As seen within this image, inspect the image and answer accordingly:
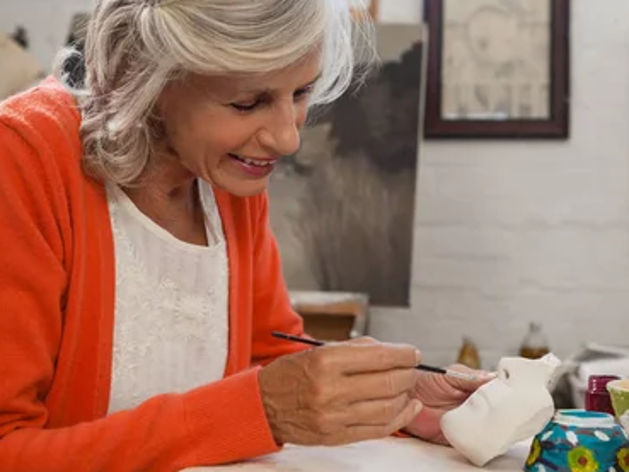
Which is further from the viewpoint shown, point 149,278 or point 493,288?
point 493,288

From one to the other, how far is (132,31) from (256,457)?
55 centimetres

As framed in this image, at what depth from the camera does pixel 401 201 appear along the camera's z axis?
329 cm

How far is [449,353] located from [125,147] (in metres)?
2.35

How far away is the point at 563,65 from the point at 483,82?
0.92 ft

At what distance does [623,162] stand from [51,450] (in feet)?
8.83

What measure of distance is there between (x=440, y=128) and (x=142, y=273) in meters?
2.28

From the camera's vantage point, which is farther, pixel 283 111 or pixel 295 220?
pixel 295 220

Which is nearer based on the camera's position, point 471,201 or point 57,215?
point 57,215

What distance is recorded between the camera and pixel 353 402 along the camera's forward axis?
3.70 ft

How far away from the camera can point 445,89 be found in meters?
3.48

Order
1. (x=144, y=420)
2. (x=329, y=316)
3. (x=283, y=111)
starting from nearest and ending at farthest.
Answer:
1. (x=144, y=420)
2. (x=283, y=111)
3. (x=329, y=316)

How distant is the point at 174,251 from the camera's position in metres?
1.38

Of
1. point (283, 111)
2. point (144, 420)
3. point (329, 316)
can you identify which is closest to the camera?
point (144, 420)

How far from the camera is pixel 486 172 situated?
345 centimetres

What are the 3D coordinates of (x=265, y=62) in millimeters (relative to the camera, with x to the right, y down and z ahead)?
(-60, -212, 1231)

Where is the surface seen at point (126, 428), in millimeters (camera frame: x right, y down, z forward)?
(-197, 203, 1075)

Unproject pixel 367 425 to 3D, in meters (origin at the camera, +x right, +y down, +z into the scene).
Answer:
(0.06, 0.22, 1.14)

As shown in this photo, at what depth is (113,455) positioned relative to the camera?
1067mm

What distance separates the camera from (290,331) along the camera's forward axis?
5.26 feet

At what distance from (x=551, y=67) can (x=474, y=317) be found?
0.91 metres

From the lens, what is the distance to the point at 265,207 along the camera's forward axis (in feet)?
5.17

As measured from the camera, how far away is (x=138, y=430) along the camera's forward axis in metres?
1.08
